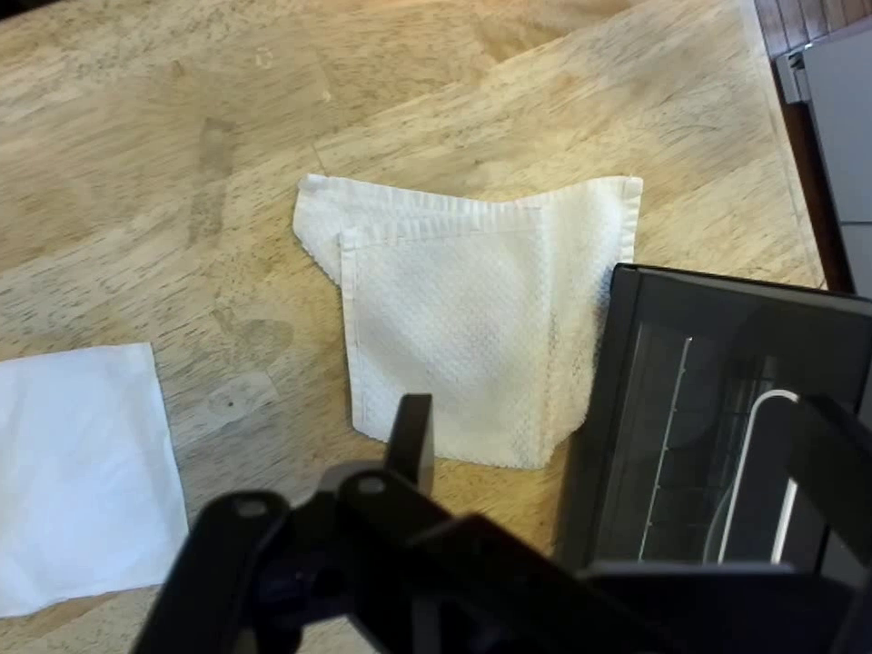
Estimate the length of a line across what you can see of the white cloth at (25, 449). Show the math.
Actual size ~ 14.0 cm
Edge pixels: (11, 361), (50, 603)
Size in the image = sqrt((50 - 11)**2 + (603 - 361)**2) = 245 px
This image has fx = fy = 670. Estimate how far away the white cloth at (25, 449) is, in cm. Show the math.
Depth = focal length * actual size / size in the image = 670 * 14.0 / 245 = 38.3 cm
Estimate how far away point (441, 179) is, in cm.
41.2
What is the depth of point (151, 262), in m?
0.370
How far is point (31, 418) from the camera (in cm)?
35.7
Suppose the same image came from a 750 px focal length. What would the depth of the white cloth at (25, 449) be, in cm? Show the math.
Depth = focal length * actual size / size in the image = 750 * 14.0 / 245 = 42.9 cm
